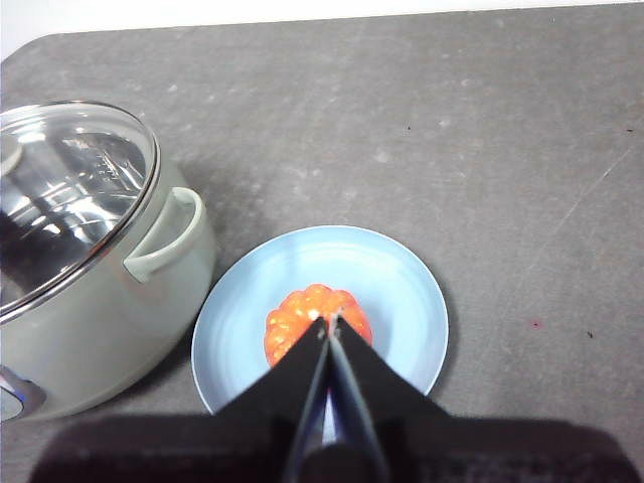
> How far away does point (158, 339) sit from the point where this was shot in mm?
339 mm
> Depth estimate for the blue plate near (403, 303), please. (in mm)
373 mm
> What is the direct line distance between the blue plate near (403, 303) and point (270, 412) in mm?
304 mm
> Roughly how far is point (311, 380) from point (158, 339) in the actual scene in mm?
281 mm
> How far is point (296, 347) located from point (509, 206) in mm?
368 mm
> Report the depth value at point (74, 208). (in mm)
437 mm
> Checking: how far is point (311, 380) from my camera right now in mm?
91 mm
